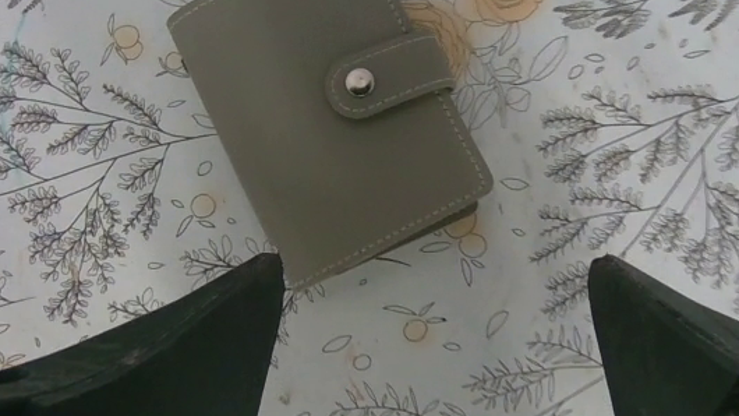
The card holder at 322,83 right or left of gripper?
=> Left
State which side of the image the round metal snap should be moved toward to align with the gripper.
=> Right
